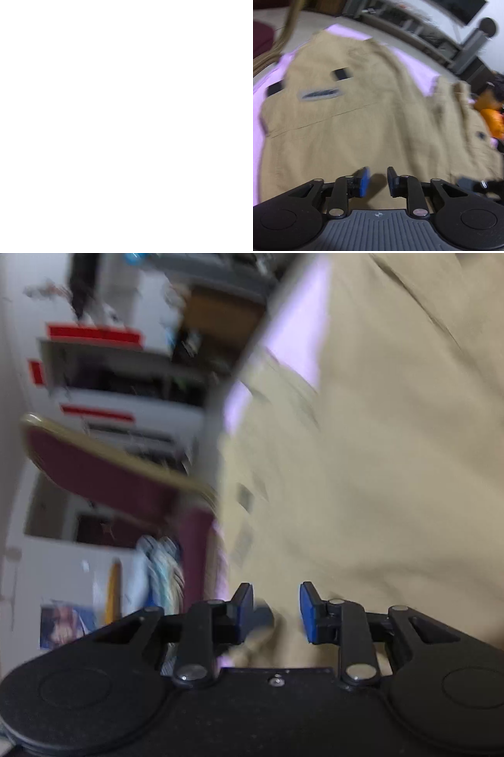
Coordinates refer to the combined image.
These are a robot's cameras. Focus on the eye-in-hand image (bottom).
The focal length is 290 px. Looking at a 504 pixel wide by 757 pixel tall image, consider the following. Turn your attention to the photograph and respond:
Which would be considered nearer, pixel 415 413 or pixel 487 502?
pixel 487 502

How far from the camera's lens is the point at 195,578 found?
0.511 m

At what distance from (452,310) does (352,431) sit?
0.347ft

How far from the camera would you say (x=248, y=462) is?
1.203 feet

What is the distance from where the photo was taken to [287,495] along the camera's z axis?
254 mm

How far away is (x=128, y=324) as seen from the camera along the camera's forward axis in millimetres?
2156

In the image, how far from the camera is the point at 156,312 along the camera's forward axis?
2073 mm

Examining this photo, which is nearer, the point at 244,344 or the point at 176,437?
the point at 244,344

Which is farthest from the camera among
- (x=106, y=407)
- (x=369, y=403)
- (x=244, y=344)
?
(x=106, y=407)

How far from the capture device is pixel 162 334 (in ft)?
7.557

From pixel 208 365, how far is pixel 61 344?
181.0 cm

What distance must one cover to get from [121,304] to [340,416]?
278.3 cm

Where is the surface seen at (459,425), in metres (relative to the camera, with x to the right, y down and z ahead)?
(0.093, -0.038, 0.103)

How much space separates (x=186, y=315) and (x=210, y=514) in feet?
6.420

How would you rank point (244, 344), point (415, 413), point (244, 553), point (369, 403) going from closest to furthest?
point (415, 413) → point (369, 403) → point (244, 553) → point (244, 344)

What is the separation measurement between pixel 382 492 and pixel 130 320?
2897 mm

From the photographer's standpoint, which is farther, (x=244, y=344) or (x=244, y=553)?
(x=244, y=344)

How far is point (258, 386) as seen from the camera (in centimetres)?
38.6

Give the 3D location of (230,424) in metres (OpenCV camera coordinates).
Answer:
(-0.038, -0.143, 0.498)

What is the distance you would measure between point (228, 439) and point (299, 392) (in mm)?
249

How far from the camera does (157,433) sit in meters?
3.697

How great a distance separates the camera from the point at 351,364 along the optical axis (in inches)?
7.45

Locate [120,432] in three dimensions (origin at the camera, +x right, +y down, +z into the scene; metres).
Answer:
(-1.868, -1.028, 3.682)
